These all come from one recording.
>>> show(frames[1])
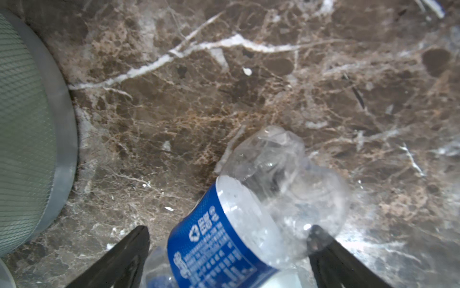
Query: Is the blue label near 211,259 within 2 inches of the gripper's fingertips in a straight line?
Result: yes
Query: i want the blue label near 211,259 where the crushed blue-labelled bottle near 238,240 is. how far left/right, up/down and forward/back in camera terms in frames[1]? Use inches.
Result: 0.5 inches to the right; 0.4 inches up; 0.1 inches back
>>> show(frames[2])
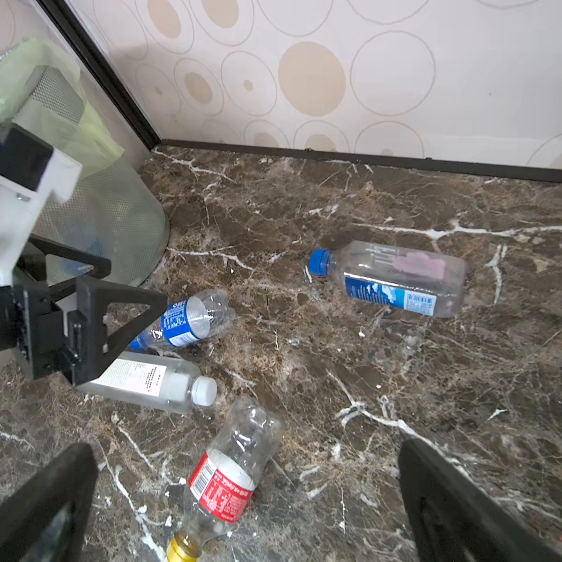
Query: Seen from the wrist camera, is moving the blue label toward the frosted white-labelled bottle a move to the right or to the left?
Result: left
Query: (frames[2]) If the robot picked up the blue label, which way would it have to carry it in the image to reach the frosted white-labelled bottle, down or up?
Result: down
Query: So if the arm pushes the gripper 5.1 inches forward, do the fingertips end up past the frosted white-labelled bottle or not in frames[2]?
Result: no
